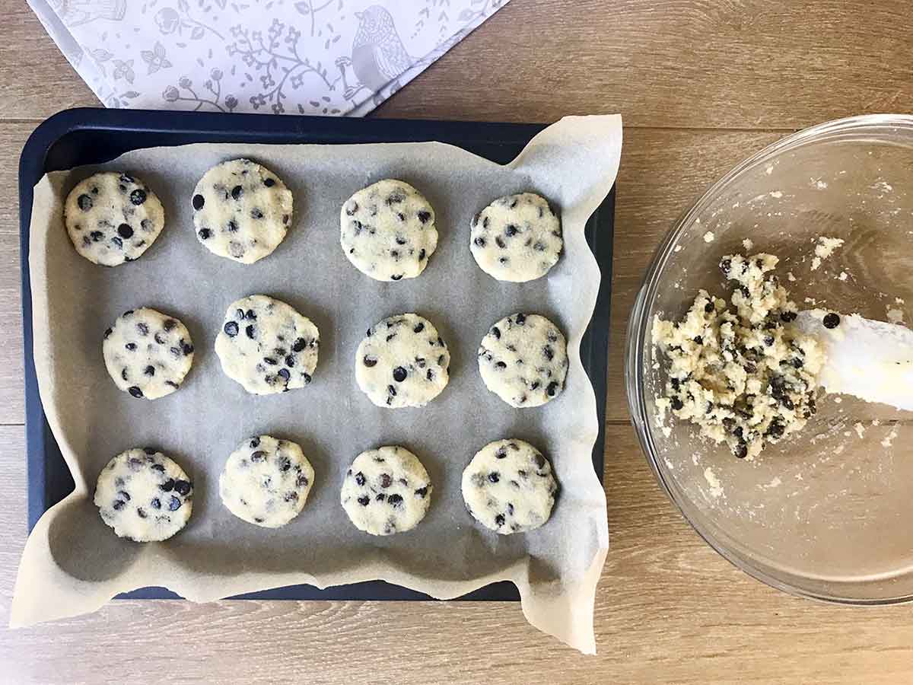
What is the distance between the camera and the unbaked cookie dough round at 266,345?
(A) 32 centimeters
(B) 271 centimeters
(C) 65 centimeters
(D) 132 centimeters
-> C
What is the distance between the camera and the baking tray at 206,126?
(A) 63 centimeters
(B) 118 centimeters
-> A
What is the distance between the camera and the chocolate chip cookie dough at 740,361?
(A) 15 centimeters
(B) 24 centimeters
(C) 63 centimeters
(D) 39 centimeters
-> C
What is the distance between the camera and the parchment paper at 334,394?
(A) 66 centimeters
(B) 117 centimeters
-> A
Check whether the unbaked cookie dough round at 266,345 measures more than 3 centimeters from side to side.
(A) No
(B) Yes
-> B
